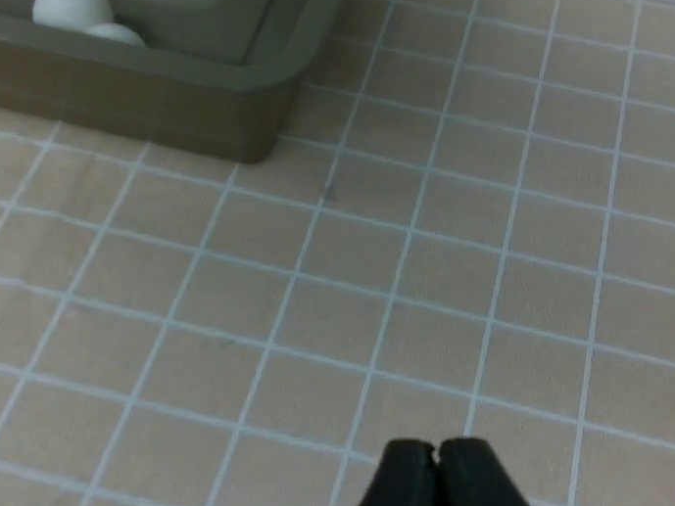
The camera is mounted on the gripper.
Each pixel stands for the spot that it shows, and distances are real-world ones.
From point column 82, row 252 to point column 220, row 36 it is 15.5 centimeters.
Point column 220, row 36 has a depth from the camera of 51.3 centimeters.
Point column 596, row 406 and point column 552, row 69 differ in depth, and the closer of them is point column 596, row 406.
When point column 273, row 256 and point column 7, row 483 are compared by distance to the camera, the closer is point column 7, row 483.
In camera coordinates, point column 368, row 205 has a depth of 45.0 centimeters.
